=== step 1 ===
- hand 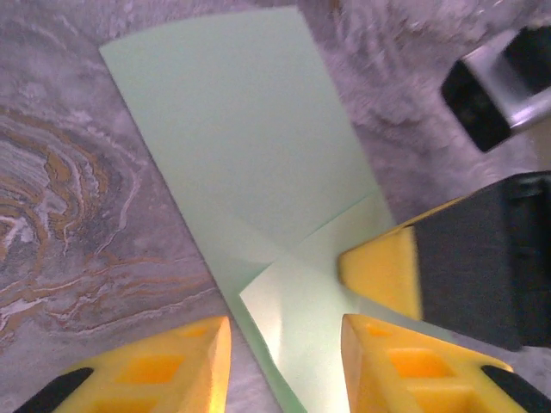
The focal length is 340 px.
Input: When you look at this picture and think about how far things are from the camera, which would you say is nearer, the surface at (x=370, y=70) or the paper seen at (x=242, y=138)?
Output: paper seen at (x=242, y=138)
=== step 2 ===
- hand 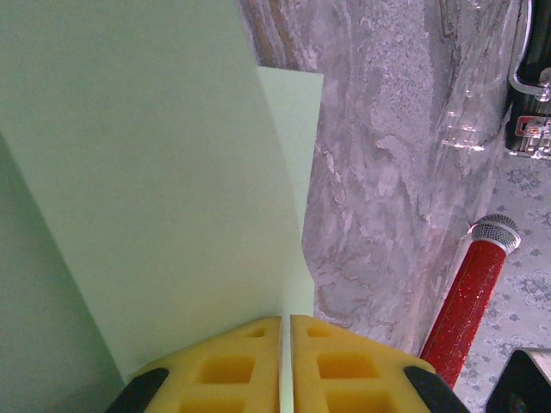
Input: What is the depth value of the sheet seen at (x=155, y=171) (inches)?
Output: 2.3
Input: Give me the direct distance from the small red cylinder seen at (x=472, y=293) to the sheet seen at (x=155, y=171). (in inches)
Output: 15.8
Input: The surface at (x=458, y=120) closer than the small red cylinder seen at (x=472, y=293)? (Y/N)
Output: Y
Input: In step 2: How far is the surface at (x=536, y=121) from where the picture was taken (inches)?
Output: 14.2
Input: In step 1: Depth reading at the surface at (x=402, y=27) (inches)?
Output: 8.1
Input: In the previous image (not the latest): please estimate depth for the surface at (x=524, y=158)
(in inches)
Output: 9.9
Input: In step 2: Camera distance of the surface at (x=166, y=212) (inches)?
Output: 2.4
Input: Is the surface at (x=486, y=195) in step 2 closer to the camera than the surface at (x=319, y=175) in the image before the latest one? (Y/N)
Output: N
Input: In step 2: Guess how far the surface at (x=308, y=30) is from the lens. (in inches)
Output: 3.3
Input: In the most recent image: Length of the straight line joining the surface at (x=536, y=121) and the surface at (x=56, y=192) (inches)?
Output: 17.7
